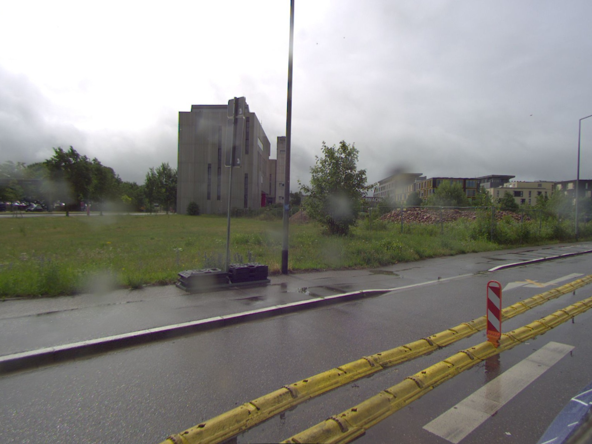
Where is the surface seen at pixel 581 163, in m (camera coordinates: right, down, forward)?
(19.91, -3.94, 25.96)

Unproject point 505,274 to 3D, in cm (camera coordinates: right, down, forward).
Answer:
(557, 134, 991)

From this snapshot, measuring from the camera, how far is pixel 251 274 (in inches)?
289

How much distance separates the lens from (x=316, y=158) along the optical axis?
835 inches

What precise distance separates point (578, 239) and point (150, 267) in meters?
28.7

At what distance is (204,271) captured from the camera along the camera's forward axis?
22.4 feet

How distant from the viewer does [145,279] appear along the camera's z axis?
6853 mm

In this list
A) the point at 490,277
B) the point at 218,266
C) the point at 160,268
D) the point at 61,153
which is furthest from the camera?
the point at 61,153

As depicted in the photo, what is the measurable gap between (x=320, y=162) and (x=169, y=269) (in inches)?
550

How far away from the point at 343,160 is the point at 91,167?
2057 inches

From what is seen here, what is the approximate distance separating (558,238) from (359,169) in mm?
14805

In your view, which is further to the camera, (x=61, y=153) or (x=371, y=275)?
(x=61, y=153)

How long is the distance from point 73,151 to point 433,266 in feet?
194

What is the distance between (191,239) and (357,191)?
8.85 meters

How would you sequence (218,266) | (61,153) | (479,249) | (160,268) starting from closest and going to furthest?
(218,266)
(160,268)
(479,249)
(61,153)

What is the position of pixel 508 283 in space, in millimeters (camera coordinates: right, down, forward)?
(4907, 1375, 8603)

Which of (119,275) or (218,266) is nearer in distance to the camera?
(119,275)

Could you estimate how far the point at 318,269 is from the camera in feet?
30.8

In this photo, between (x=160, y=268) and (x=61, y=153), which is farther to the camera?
(x=61, y=153)

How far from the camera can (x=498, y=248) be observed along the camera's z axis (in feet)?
55.7

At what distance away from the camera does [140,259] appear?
9.32 m

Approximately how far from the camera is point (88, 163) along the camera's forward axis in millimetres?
57138

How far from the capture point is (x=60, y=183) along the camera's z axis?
5479 cm
